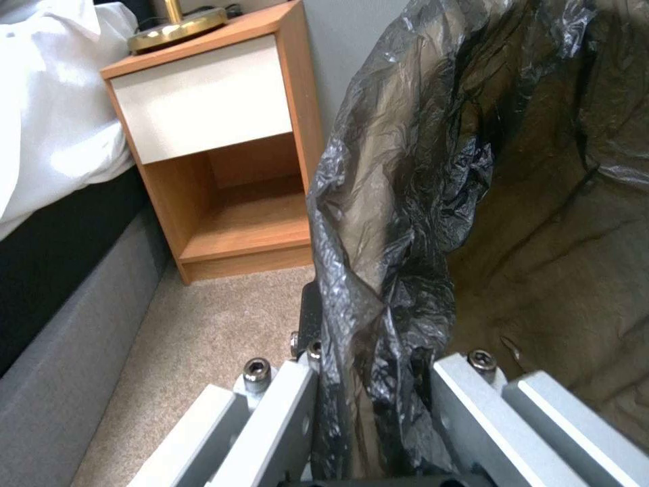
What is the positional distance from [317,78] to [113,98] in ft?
1.555

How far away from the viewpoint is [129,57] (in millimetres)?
661

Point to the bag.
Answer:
(392,270)

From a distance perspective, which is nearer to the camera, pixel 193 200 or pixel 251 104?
pixel 251 104

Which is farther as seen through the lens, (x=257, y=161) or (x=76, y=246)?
(x=257, y=161)

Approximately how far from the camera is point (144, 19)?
807 millimetres

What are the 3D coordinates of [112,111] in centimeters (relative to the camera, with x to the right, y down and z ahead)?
(-43.3, -20.8, 67.2)

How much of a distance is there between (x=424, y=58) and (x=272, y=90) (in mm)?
522

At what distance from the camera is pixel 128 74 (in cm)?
61.8

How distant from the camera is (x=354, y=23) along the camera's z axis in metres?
0.812

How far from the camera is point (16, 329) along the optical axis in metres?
0.510

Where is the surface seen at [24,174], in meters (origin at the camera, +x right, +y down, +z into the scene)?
(-0.449, -0.083, 0.492)

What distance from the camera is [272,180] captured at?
0.983m

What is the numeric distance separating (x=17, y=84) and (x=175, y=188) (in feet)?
1.082

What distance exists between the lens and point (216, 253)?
792mm

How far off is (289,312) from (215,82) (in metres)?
0.365

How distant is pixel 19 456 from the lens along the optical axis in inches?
18.76

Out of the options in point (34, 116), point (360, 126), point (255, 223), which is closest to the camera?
point (360, 126)
